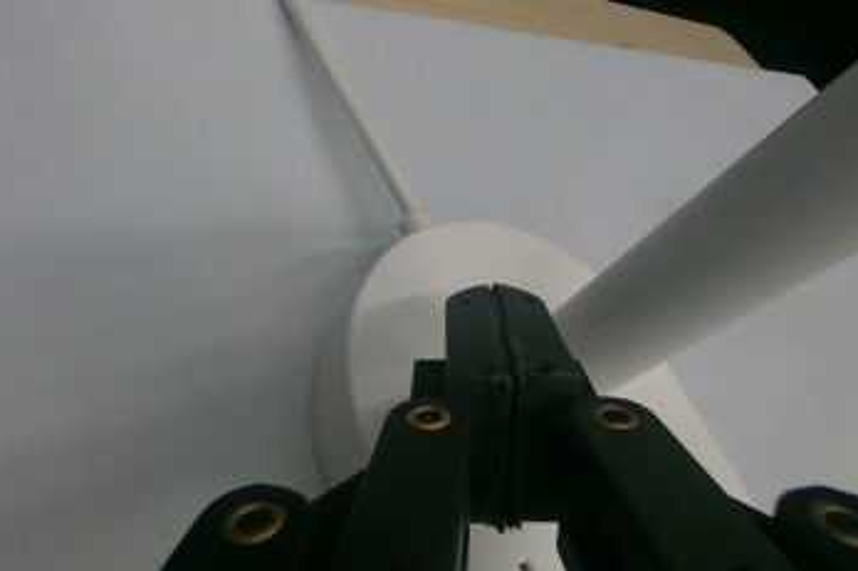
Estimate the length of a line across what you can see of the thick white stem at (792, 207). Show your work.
Real size ≈ 2.0 cm
Edge pixels: (748, 152), (835, 260)
Size in the image = √((835 − 748)² + (260 − 152)²) = 139 px
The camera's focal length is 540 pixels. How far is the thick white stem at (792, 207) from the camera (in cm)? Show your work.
Distance = focal length × real size / size in the image = 540 × 2.0 / 139 = 7.8 cm
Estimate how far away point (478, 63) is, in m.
0.262
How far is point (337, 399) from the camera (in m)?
0.116
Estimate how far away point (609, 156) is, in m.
0.272
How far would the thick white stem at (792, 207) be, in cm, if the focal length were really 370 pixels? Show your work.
Distance = focal length × real size / size in the image = 370 × 2.0 / 139 = 5.3 cm
